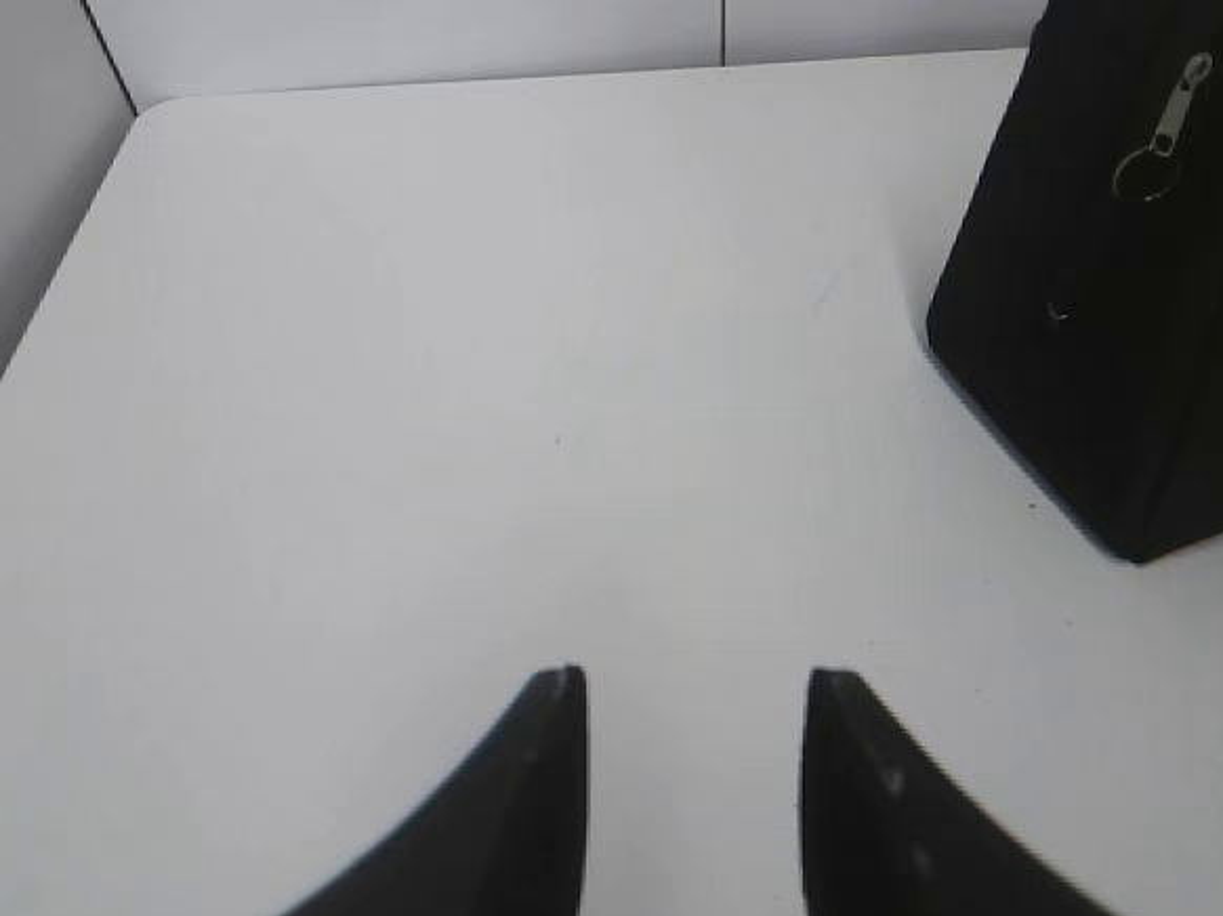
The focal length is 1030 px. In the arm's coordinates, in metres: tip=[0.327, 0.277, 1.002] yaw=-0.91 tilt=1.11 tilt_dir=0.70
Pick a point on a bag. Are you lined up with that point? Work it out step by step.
Bag: at (1158, 272)
Where the gripper would land, going straight down: below the image
Error right in the image ≈ 0.156 m
Error up in the image ≈ 0.240 m
Image right, in the arm's axes = (cos(yaw), sin(yaw)) = (cos(-0.91), sin(-0.91)) = (0.614, -0.790)
Image up, in the arm's axes = (-sin(yaw), cos(yaw)) = (0.790, 0.614)
Move = error right × image right + error up × image up = 0.156 × (0.614, -0.790) + 0.240 × (0.790, 0.614) = (0.285, 0.024) m
Goal = tip + move = (0.327, 0.277) + (0.285, 0.024) = (0.612, 0.301) m
Distance to move = √(0.285² + 0.024²) = 0.286 m
Lined up (within 0.02 m)? 0.286 ≥ 0.02, so no
